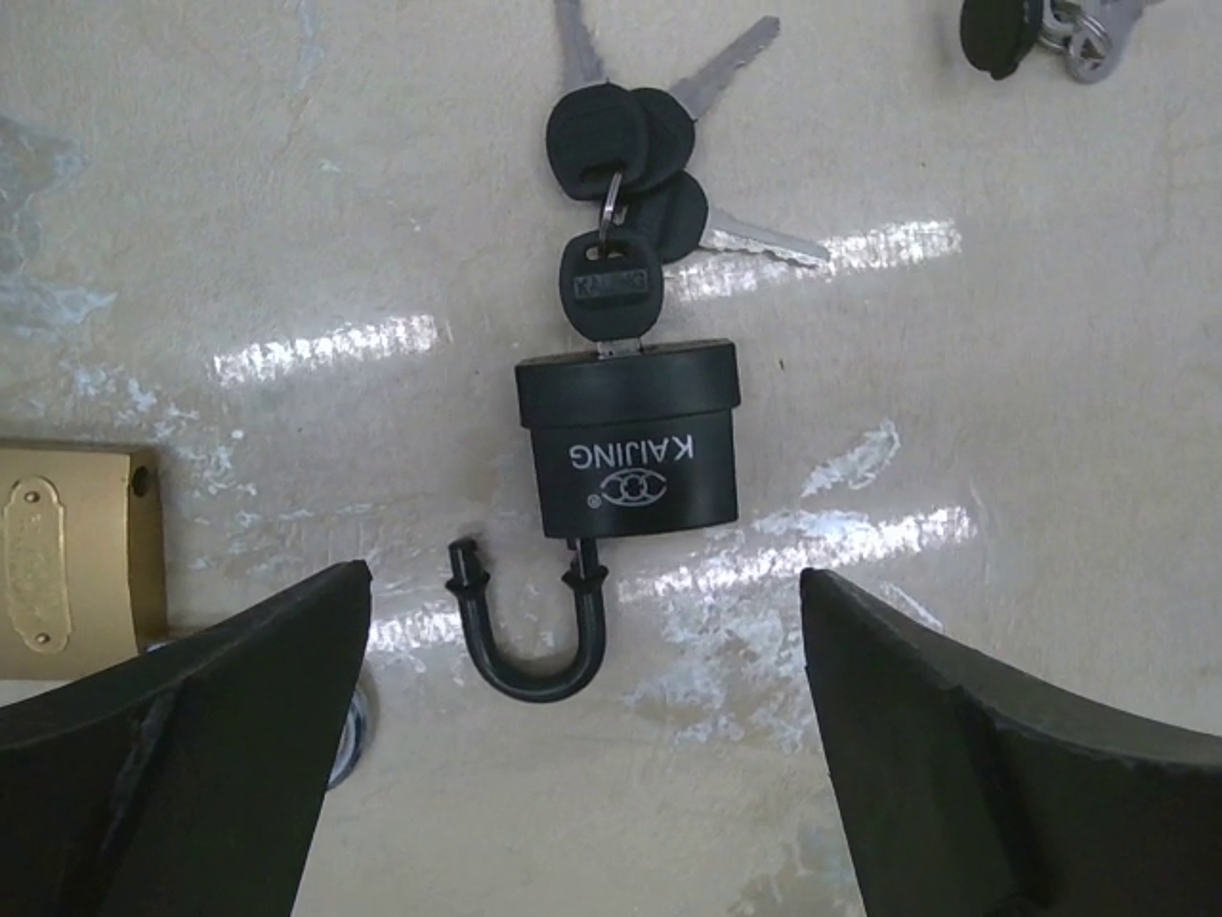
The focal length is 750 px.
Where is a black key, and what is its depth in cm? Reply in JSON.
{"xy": [613, 291], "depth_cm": 19.1}
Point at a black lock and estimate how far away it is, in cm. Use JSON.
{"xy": [631, 430], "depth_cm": 18.7}
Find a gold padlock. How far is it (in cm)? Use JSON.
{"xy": [83, 554], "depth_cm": 19.9}
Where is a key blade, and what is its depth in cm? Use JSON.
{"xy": [697, 90], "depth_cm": 20.0}
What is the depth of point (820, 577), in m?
0.141
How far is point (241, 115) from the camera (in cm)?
19.6
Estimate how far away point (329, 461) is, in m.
0.213
